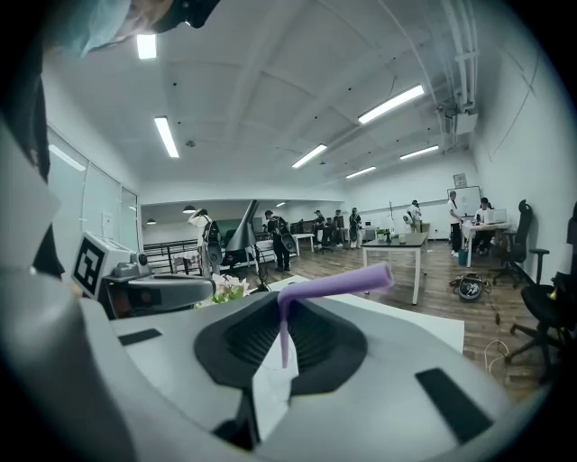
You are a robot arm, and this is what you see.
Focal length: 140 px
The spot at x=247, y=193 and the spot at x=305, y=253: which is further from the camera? The spot at x=305, y=253.
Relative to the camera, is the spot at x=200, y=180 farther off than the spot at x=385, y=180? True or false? False.
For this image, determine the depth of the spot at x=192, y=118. About 2.14 m.
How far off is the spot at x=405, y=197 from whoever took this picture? About 3.96 m.
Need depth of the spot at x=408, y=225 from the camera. About 3.88 m.
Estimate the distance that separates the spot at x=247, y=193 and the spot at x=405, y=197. About 5.57 m.
